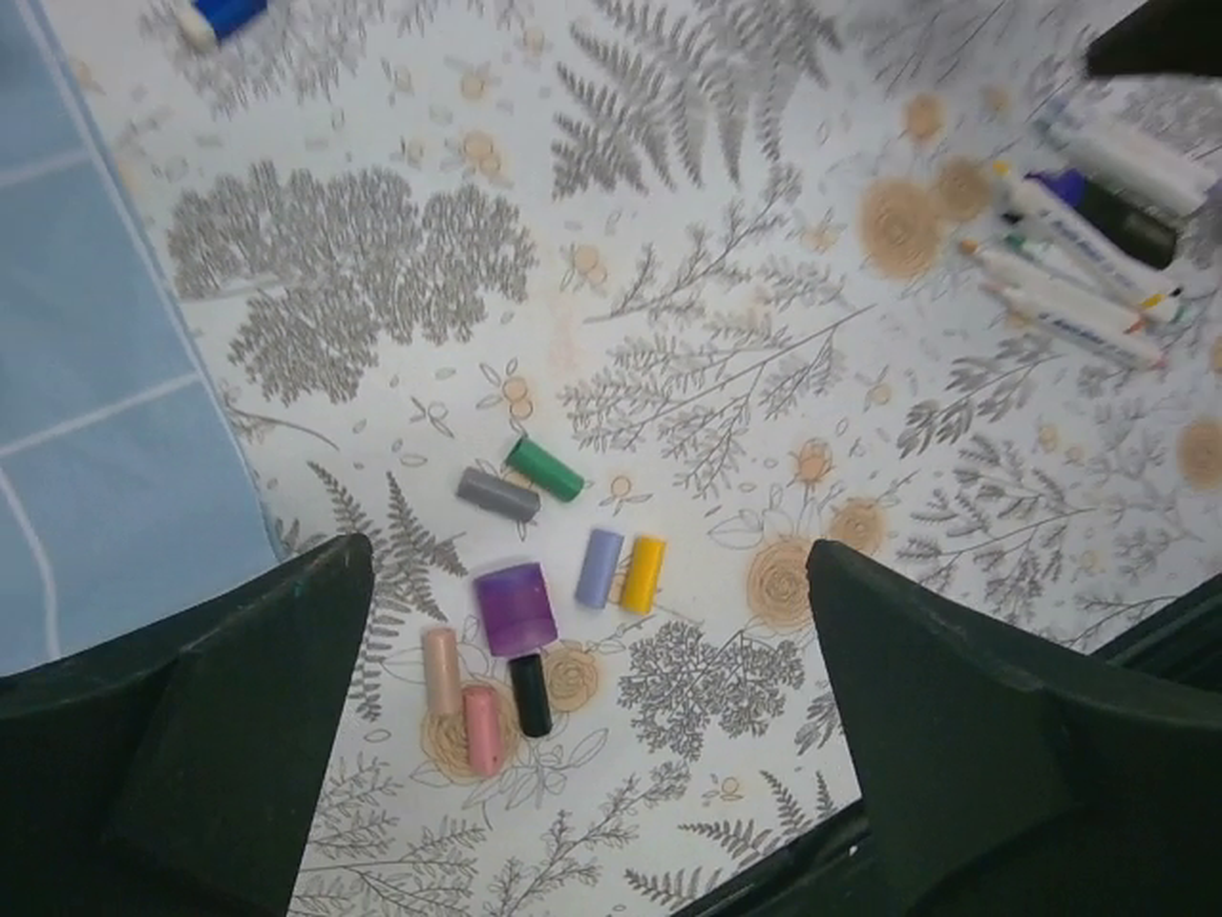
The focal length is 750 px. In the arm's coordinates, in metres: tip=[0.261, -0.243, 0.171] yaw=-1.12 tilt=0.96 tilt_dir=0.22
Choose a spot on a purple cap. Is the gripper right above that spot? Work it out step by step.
Purple cap: at (510, 597)
Spot straight below the gripper: (476, 527)
Error right in the image ≈ 0.011 m
Error up in the image ≈ -0.025 m
Image right, in the arm's axes = (cos(yaw), sin(yaw)) = (cos(-1.12), sin(-1.12)) = (0.436, -0.900)
Image up, in the arm's axes = (-sin(yaw), cos(yaw)) = (0.900, 0.436)
Move = error right × image right + error up × image up = 0.011 × (0.436, -0.900) + (-0.025) × (0.900, 0.436) = (-0.018, -0.021) m
New position = tip + move = (0.261, -0.243) + (-0.018, -0.021) = (0.243, -0.264) m
Length of the move = √((-0.018)² + (-0.021)²) = 0.028 m
Lined up (within 0.02 m)? 0.028 ≥ 0.02, so no
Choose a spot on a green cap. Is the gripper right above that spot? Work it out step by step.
Green cap: at (527, 457)
Spot straight below the gripper: (476, 527)
Error right in the image ≈ 0.018 m
Error up in the image ≈ 0.028 m
Image right, in the arm's axes = (cos(yaw), sin(yaw)) = (cos(-1.12), sin(-1.12)) = (0.436, -0.900)
Image up, in the arm's axes = (-sin(yaw), cos(yaw)) = (0.900, 0.436)
Move = error right × image right + error up × image up = 0.018 × (0.436, -0.900) + 0.028 × (0.900, 0.436) = (0.033, -0.004) m
New position = tip + move = (0.261, -0.243) + (0.033, -0.004) = (0.294, -0.247) m
Length of the move = √(0.033² + (-0.004)²) = 0.033 m
Lined up (within 0.02 m)? 0.033 ≥ 0.02, so no
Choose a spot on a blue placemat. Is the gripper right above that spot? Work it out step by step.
Blue placemat: at (128, 505)
Spot straight below the gripper: (476, 527)
Error right in the image ≈ -0.121 m
Error up in the image ≈ 0.009 m
Image right, in the arm's axes = (cos(yaw), sin(yaw)) = (cos(-1.12), sin(-1.12)) = (0.436, -0.900)
Image up, in the arm's axes = (-sin(yaw), cos(yaw)) = (0.900, 0.436)
Move = error right × image right + error up × image up = -0.121 × (0.436, -0.900) + 0.009 × (0.900, 0.436) = (-0.045, 0.113) m
New position = tip + move = (0.261, -0.243) + (-0.045, 0.113) = (0.216, -0.130) m
Length of the move = √((-0.045)² + 0.113²) = 0.122 m
Lined up (within 0.02 m)? 0.122 ≥ 0.02, so no
